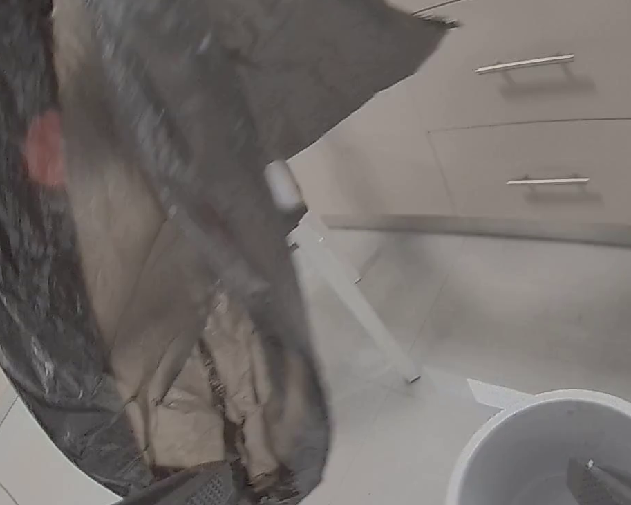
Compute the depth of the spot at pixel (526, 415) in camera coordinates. Around 297 millimetres
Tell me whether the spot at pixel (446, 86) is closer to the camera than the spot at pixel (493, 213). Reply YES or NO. YES
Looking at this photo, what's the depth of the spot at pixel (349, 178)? Around 920 millimetres
